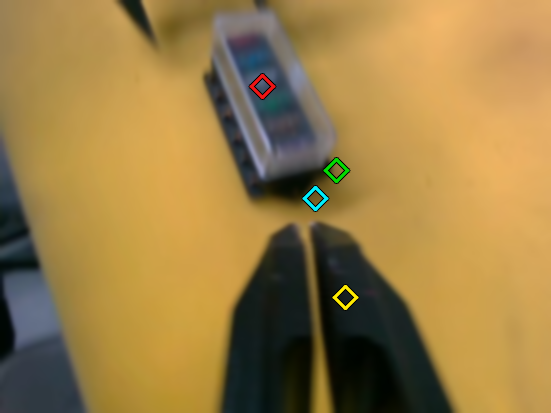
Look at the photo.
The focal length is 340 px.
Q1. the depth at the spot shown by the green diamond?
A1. 20.5 cm

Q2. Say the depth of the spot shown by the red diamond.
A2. 19.0 cm

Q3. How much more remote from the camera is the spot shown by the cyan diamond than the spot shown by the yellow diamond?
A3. 13.1 cm

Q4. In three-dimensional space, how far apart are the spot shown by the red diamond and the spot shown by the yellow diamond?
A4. 15.1 cm

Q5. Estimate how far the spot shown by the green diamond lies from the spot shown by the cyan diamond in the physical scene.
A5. 2.3 cm

